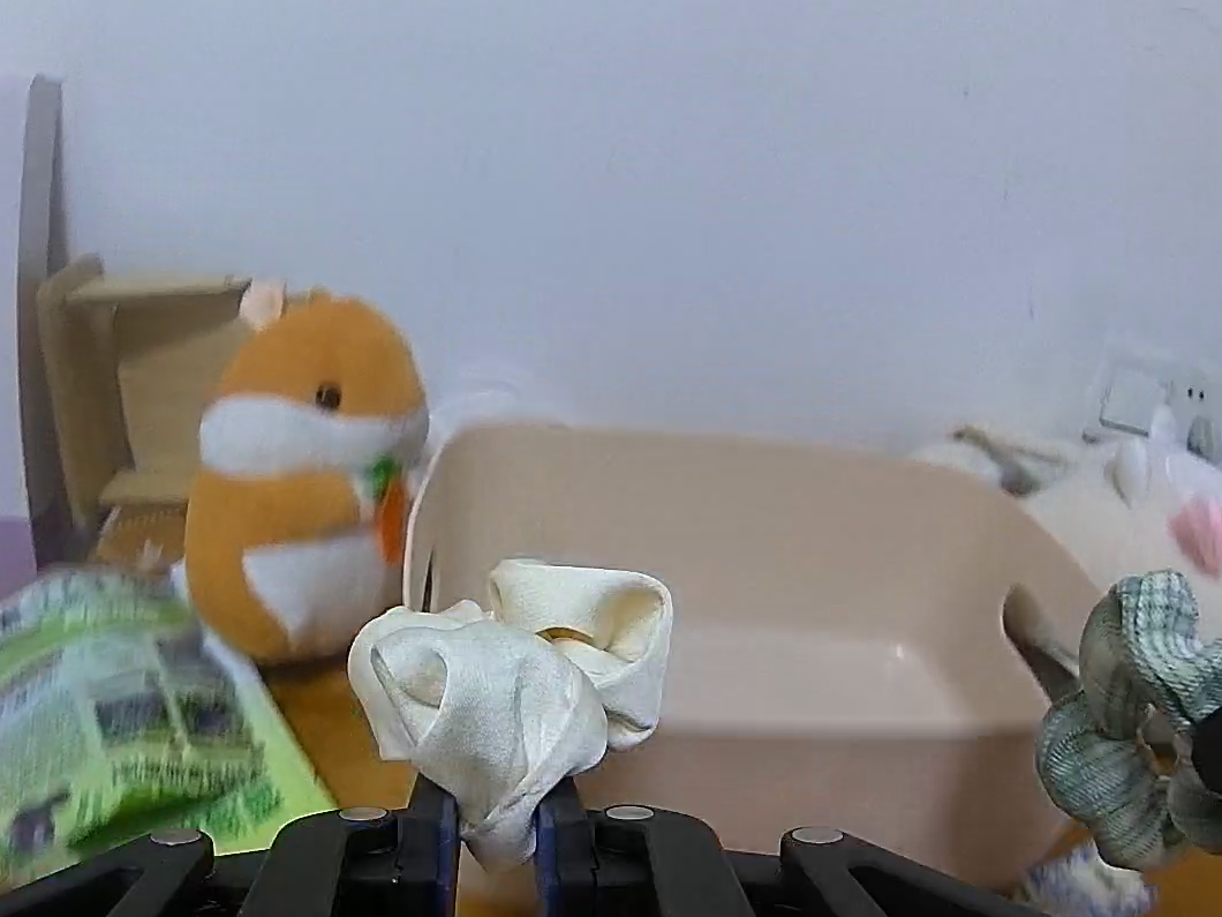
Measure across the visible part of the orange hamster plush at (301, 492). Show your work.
True size ≈ 16.9 cm
Opposite edges: (272, 663), (336, 297)
Apparent size = √((336 - 272)² + (663 - 297)²) = 372 px
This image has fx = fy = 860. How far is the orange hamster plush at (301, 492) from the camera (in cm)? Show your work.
Depth = focal length × true size / apparent size = 860 × 16.9 / 372 = 39.1 cm
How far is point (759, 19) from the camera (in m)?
0.447
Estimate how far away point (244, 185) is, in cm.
50.8
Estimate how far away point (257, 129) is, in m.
0.489
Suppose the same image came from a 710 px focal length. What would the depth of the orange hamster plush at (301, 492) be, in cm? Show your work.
Depth = focal length × true size / apparent size = 710 × 16.9 / 372 = 32.3 cm
